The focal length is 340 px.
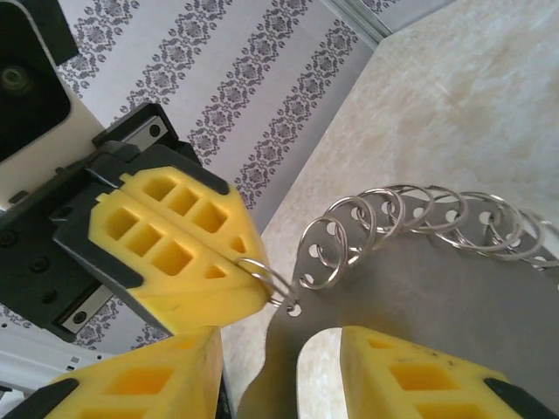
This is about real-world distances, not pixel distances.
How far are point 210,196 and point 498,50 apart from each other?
0.43m

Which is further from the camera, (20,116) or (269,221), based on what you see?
(269,221)

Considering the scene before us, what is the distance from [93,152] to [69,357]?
378 mm

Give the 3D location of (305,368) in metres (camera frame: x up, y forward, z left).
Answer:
(-0.177, 0.390, -0.029)

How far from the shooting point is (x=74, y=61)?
25.01 inches

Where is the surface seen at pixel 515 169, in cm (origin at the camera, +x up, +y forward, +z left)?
(3.7, 29.3, -20.3)

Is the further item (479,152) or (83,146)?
(479,152)

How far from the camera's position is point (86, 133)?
145mm

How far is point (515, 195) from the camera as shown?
280 mm

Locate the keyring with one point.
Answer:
(479, 248)

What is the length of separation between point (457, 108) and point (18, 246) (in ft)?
1.43

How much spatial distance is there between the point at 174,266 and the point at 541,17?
0.46 metres

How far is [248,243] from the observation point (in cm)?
11.4

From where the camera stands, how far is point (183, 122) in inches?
28.03

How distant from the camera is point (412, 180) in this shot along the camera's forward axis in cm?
40.4

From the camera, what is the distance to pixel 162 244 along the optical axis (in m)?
0.11

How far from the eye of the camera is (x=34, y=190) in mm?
127

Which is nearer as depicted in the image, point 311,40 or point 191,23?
point 191,23
